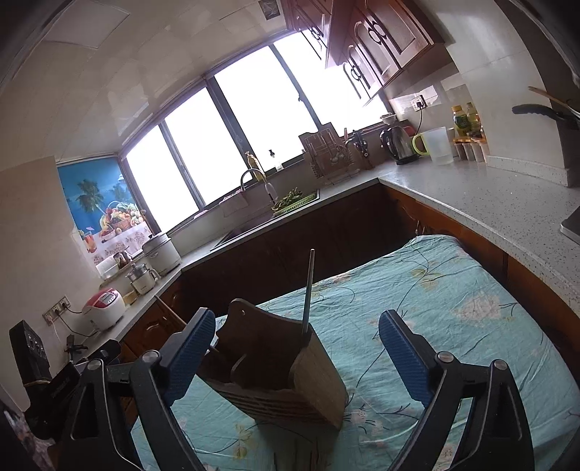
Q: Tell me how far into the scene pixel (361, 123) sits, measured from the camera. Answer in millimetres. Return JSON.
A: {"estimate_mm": 1532}
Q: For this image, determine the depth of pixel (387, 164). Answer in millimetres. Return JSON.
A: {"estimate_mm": 1219}
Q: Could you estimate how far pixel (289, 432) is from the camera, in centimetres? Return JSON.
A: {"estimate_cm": 21.2}
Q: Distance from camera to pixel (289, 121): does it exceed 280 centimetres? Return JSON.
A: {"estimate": false}
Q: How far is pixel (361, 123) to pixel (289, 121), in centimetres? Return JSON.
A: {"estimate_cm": 58.2}
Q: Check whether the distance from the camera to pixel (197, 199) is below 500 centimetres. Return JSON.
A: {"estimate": true}
